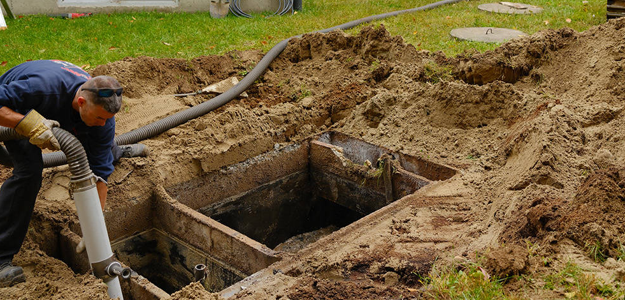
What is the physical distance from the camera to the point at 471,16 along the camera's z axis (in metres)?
10.9

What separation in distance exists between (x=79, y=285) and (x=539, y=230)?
2.86m

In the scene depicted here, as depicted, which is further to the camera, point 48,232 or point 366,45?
point 366,45

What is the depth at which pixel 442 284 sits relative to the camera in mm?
3531

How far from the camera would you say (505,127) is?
6158 mm

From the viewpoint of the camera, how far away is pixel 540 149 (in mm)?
5015

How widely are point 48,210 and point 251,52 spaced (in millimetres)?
3639

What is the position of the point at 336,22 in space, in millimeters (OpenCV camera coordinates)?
(377, -1986, 10498)

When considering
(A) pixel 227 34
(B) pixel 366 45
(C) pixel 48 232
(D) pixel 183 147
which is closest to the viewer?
(C) pixel 48 232

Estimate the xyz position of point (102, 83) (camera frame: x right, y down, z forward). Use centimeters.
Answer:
(-123, -39, 400)

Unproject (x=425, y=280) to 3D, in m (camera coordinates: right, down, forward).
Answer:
(0.65, 0.75, 3.91)

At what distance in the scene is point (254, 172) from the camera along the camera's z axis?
646 cm

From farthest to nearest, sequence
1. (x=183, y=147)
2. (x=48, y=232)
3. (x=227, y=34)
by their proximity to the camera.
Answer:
1. (x=227, y=34)
2. (x=183, y=147)
3. (x=48, y=232)

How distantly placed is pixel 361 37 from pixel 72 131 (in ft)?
13.7

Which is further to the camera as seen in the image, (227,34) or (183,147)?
(227,34)

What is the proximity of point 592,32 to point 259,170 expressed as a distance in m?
3.89

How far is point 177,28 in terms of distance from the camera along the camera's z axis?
9.96 metres

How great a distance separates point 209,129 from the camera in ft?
20.7

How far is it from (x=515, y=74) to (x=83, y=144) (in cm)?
432

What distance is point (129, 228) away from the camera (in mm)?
5642

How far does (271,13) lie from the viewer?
11.4 meters

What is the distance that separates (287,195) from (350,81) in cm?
147

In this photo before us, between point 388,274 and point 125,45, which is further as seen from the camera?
point 125,45
